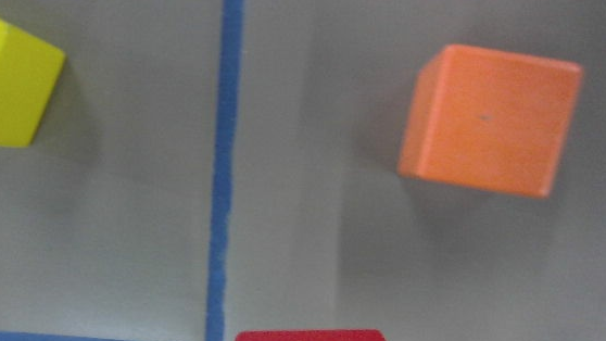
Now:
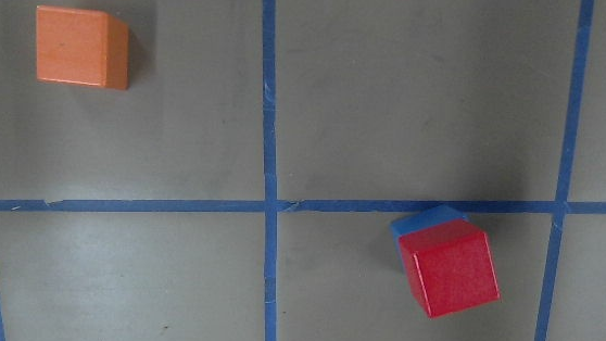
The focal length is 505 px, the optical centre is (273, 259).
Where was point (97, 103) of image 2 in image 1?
[445, 210]
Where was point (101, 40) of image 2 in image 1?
[563, 116]
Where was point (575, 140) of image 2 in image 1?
out of view
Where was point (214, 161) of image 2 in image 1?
out of view
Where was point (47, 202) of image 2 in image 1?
out of view
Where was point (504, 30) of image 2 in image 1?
out of view
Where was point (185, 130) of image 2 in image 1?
[590, 264]
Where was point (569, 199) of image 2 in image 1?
out of view
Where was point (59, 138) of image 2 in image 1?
[368, 261]
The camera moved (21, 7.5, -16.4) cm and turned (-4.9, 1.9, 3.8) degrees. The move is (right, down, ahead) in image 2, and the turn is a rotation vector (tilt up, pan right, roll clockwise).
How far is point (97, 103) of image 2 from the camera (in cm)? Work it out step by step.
Match in image 1: (445, 210)
Lens distortion: small
Without the rotation = (445, 210) rotated by (4.9, -1.9, -3.8) degrees = (424, 156)
Parallax in x = 424 - 97 = 327 px
Pixels from centre = 424 - 273 = 151 px
Depth = (focal length × move right - pixels from centre × move ahead) / parallax = (505 × 21 - 151 × (-16.4)) / 327 = (10605 - (-2476.4)) / 327 = 13081.4 / 327 = 40.0 cm
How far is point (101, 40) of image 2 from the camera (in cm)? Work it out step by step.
Match in image 1: (563, 116)
Lens distortion: small
Without the rotation = (563, 116) rotated by (4.9, -1.9, -3.8) degrees = (538, 52)
Parallax in x = 538 - 101 = 437 px
Pixels from centre = 538 - 273 = 265 px
Depth = (focal length × move right - pixels from centre × move ahead) / parallax = (505 × 21 - 265 × (-16.4)) / 437 = (10605 - (-4346)) / 437 = 14951 / 437 = 34.2 cm
